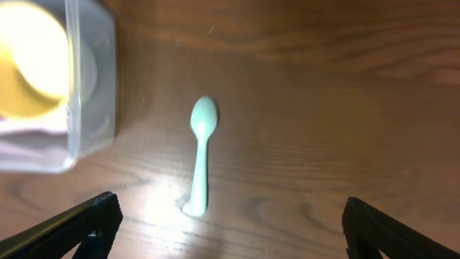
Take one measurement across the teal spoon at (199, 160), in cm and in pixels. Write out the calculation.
Physical size ≈ 16.4 cm
Endpoints: (194, 216), (206, 96)
Size in pixels = √((206 − 194)² + (216 − 96)²) = 121 px
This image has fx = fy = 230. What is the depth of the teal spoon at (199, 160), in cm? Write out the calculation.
Depth = focal length × physical size ÷ size in pixels = 230 × 16.4 ÷ 121 = 31.2 cm
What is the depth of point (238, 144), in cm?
30.7
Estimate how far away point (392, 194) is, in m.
0.307
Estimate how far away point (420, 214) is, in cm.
30.9
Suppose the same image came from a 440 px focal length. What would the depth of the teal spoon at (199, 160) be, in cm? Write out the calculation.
Depth = focal length × physical size ÷ size in pixels = 440 × 16.4 ÷ 121 = 59.6 cm
